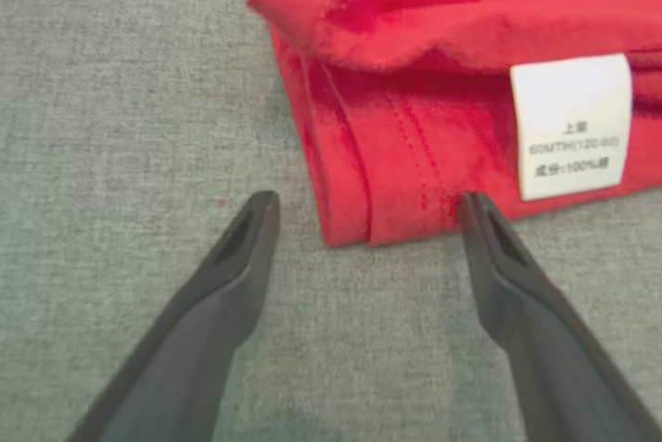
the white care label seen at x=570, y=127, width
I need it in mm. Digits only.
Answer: 27
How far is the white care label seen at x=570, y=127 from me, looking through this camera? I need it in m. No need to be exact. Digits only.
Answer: 0.10
